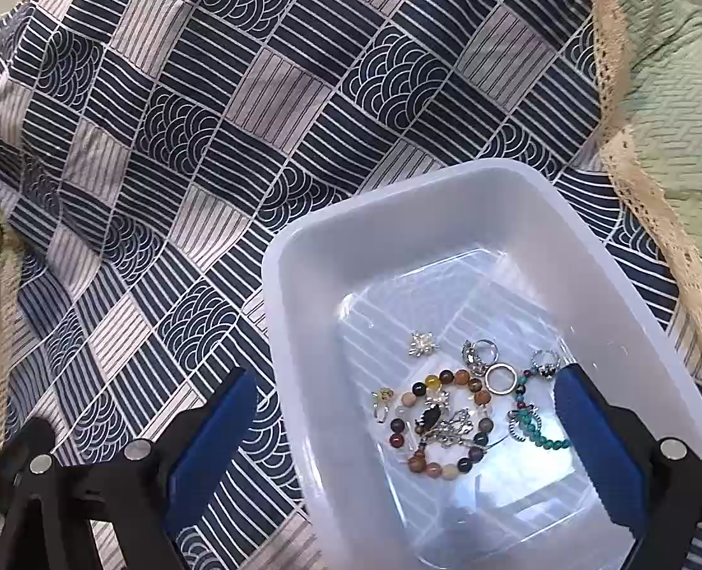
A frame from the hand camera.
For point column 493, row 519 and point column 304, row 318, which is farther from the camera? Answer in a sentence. Of point column 493, row 519 and point column 304, row 318, the more remote from the camera is point column 304, row 318.
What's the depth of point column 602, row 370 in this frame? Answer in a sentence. The distance between the lens and point column 602, row 370 is 21.6 centimeters.
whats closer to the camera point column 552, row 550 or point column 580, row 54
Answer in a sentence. Between point column 552, row 550 and point column 580, row 54, the one more in the foreground is point column 552, row 550.
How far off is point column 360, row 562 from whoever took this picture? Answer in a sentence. The camera sees point column 360, row 562 at a depth of 16.8 centimeters.
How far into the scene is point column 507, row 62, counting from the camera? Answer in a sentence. From the viewpoint of this photo, point column 507, row 62 is 28.3 centimeters away.
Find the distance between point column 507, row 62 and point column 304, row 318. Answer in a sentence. The vector from point column 507, row 62 to point column 304, row 318 has a length of 27.4 centimeters.
